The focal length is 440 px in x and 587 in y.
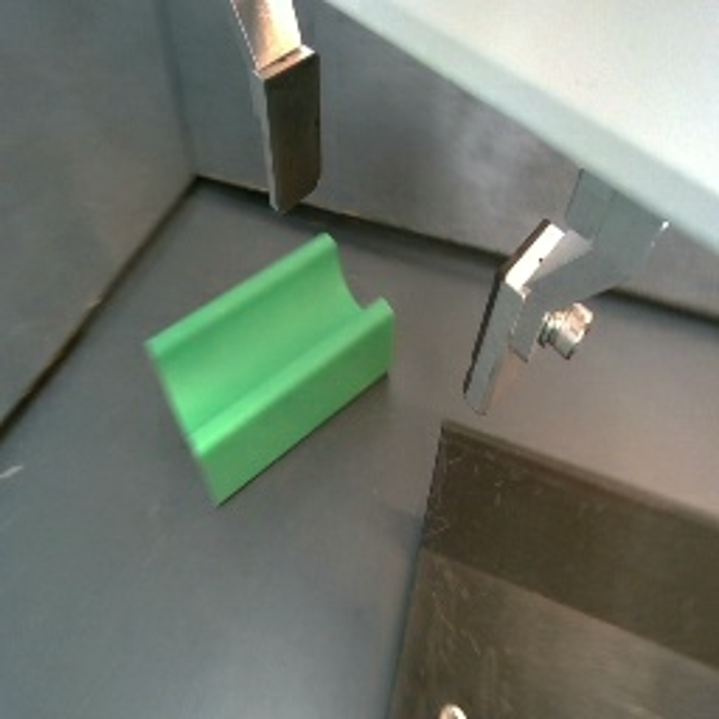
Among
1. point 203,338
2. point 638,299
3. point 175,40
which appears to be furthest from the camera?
point 175,40

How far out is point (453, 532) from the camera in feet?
0.583

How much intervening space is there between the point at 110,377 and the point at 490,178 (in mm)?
234

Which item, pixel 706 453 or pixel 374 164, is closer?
pixel 706 453

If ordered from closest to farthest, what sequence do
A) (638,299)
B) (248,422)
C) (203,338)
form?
(248,422), (203,338), (638,299)

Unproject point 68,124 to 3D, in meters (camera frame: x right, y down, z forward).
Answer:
(-0.167, -0.106, 0.257)

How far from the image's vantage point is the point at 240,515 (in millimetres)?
198

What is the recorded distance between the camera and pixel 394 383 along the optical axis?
23.3cm

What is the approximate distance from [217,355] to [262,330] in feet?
0.078

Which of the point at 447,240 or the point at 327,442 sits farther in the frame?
the point at 447,240

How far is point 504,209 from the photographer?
264 mm

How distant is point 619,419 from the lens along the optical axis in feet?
0.720

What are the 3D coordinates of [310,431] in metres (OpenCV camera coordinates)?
(-0.020, 0.025, 0.213)

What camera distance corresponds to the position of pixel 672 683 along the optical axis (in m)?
0.156

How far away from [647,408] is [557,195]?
102mm

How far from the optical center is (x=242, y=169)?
12.05 inches

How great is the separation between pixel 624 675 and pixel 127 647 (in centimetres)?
18.7

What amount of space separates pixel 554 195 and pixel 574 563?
0.163m

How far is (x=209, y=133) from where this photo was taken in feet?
1.020

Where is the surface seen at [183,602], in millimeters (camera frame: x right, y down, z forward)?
(-68, 74, 179)

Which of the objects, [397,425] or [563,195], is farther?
[563,195]

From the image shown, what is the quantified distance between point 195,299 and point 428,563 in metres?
0.177

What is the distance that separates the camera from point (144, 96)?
29.5cm
